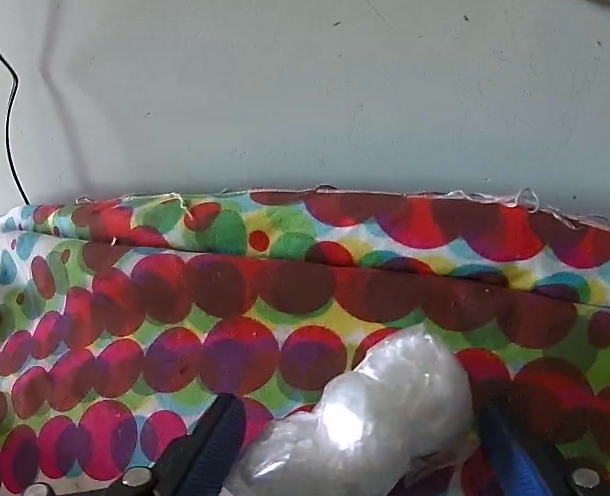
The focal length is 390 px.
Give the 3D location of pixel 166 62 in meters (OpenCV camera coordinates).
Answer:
(-0.068, -0.090, 0.162)

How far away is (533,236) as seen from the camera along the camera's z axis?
0.386 feet

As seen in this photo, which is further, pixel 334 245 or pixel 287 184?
pixel 287 184

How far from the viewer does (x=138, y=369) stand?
15.0cm

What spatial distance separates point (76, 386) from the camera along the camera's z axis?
14.9cm

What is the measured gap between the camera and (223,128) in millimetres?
181

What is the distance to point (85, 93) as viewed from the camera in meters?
0.185

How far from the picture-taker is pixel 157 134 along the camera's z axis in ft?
0.635

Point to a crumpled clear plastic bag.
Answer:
[367, 438]

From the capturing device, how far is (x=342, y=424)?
8.2 cm

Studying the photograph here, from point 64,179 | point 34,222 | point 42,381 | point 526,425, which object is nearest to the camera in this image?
point 526,425

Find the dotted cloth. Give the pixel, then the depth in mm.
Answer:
(306, 299), 144 mm

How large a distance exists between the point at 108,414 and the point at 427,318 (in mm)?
136

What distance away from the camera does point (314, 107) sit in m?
0.161

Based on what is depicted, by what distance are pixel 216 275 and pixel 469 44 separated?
132 millimetres

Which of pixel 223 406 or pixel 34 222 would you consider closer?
pixel 223 406

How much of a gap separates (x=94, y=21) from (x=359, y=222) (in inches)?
6.75

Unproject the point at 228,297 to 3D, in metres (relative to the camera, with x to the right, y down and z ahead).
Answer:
(-0.031, 0.019, 0.151)

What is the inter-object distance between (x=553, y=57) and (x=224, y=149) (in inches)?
6.08
